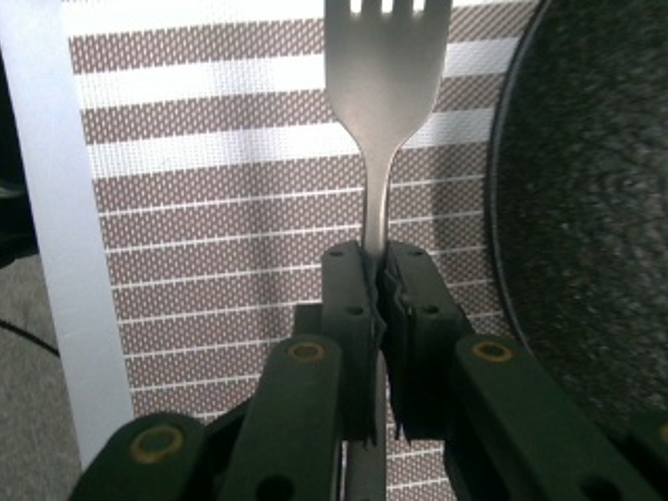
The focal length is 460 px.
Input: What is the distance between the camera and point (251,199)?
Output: Around 15.7cm.
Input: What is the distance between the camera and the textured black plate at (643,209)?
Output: Around 15.9cm.
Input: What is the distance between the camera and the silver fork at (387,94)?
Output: Around 9.6cm.
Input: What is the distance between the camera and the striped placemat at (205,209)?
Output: Around 15.7cm.
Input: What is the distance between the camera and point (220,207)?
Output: Around 15.7cm.
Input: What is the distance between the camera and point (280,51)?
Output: Around 15.0cm.
